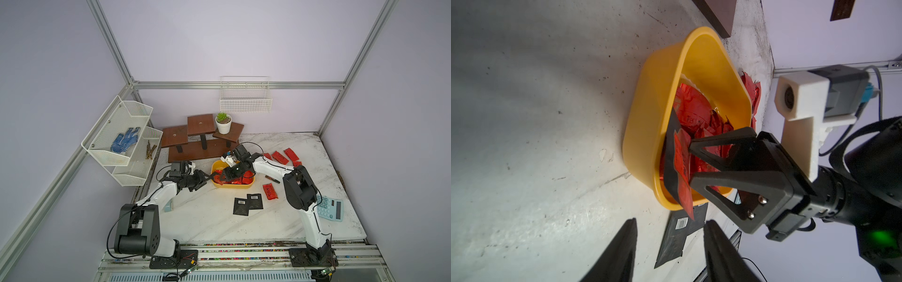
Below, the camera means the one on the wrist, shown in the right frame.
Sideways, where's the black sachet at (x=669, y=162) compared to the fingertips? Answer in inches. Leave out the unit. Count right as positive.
-0.1

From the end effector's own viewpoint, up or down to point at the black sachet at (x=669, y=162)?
up

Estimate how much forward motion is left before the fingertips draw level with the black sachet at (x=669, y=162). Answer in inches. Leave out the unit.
1.6

